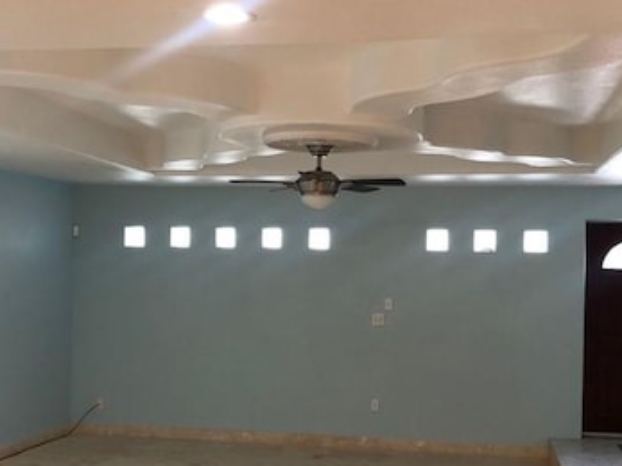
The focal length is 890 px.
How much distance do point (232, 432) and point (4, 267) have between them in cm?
264

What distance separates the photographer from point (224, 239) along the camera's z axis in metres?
8.65

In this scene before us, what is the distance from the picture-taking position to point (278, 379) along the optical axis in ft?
27.7

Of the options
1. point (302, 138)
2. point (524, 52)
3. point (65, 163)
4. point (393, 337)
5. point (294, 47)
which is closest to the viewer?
point (524, 52)

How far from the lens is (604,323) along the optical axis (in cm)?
811

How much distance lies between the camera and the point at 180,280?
8.70 meters

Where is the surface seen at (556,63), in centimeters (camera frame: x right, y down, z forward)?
(103, -71, 379)

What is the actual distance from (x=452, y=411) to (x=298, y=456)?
4.84 ft

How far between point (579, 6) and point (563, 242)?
5573 mm

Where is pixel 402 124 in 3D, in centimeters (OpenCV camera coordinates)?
(53, -63, 517)

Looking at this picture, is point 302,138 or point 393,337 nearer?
point 302,138

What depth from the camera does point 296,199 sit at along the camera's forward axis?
27.9 feet

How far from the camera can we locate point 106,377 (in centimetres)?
877

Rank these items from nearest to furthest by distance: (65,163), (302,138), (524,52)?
(524,52) < (302,138) < (65,163)

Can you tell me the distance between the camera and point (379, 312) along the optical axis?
27.3ft

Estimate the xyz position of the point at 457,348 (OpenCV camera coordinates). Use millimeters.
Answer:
(1347, 1062, 8159)

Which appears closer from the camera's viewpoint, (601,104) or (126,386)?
(601,104)

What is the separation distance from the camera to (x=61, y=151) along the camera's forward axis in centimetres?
620

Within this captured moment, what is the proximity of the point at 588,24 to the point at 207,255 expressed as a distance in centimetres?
609

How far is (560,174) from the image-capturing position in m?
7.04

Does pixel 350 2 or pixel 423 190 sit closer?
pixel 350 2

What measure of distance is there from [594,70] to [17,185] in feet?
17.0

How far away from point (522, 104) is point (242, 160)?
226 cm
